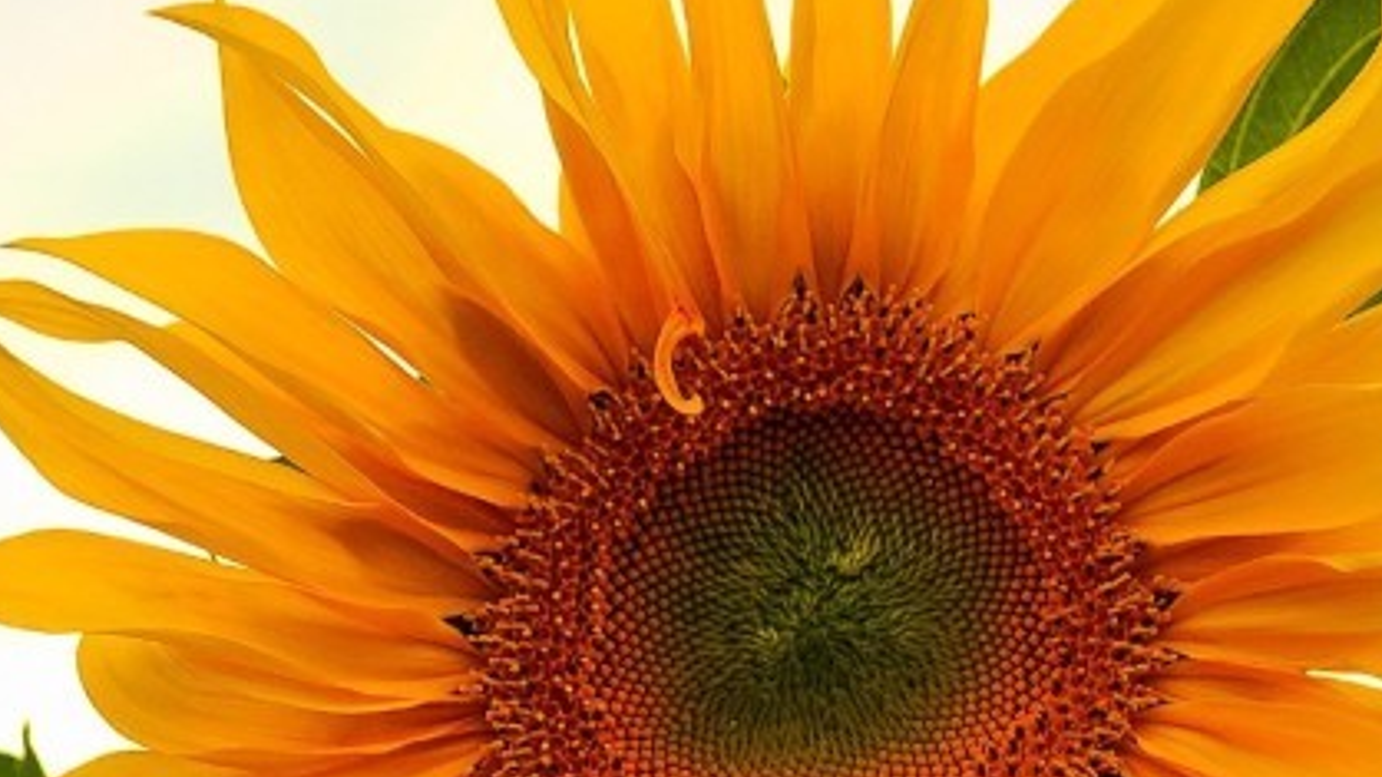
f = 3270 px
Work out how far the sunflower center disc is from the camera's viewpoint. Report lengths in centimeters. 46.8
Work out how far the yellow petal @ <947, 44> is from the camera's viewpoint. Report lengths in centimeters. 39.6
Work out how far the spot at <315, 679> is from the camera's viewpoint. Report lengths in centimeters. 41.1
Work out how far the spot at <656, 186> is from the camera's viewpoint. Report lengths in centimeters. 40.6
Work out how far the spot at <368, 762> is from the camera's viewpoint. Report lengths in centimeters. 42.1
